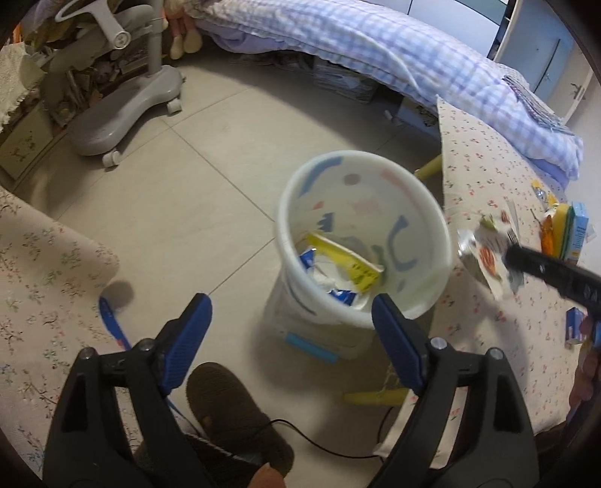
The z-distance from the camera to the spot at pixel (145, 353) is 0.062 m.
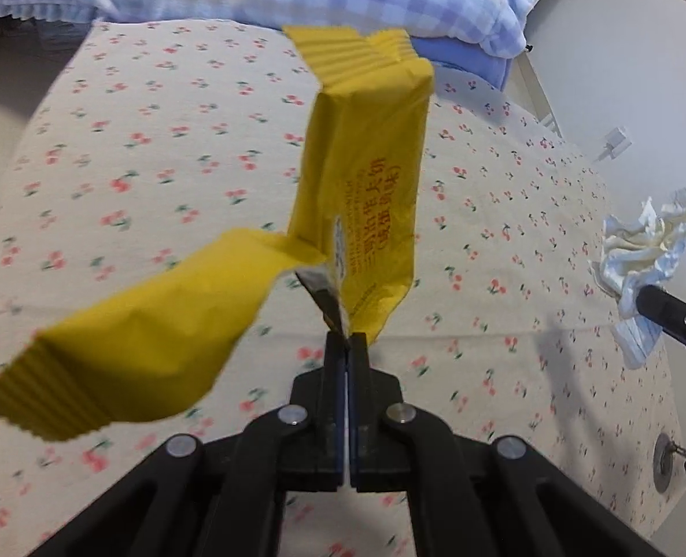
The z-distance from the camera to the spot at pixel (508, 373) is 0.230 m.
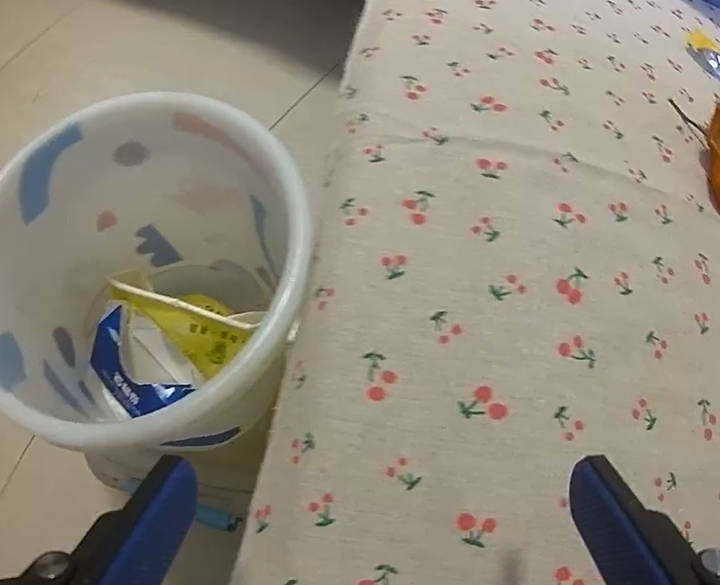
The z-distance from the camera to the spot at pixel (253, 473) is 0.333 m.
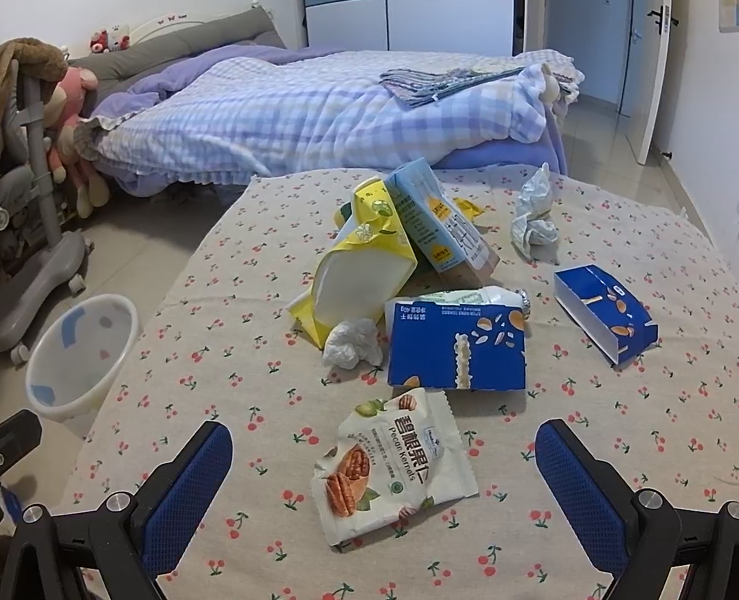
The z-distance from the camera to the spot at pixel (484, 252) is 0.304 m.
